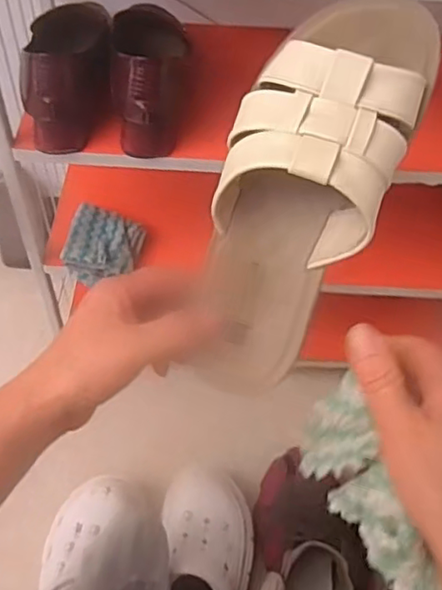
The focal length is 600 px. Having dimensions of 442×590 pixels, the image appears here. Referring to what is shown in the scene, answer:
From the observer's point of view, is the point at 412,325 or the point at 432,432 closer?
the point at 432,432

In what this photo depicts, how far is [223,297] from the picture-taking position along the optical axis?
35.9 cm

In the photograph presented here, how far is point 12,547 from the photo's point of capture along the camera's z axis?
2.645 feet

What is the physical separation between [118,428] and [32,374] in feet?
1.829

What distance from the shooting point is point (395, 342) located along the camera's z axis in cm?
36.8

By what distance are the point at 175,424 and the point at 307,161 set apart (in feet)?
2.125

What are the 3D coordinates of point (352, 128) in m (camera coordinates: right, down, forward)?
(0.068, -0.088, 0.311)

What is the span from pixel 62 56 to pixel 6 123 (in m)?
0.090

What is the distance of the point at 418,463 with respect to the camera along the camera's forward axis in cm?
30.8

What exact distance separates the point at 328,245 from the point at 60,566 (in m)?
0.556

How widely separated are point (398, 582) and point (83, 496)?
515mm

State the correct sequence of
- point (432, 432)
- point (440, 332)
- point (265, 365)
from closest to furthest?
point (432, 432) < point (265, 365) < point (440, 332)

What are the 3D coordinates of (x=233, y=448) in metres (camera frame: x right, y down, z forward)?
(0.014, 0.206, 0.876)

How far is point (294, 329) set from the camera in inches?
14.09

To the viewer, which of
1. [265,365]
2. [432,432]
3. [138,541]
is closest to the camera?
[432,432]

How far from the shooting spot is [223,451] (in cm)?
87.7

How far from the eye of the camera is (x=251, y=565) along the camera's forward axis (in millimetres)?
780

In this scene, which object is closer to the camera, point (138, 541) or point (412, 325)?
point (138, 541)

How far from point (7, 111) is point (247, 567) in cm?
59.3

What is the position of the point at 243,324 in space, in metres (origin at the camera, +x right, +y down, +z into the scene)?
(0.013, 0.015, 0.360)

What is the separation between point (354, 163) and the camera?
307mm

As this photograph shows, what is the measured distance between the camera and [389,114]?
1.043 feet

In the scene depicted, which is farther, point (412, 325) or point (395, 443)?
point (412, 325)
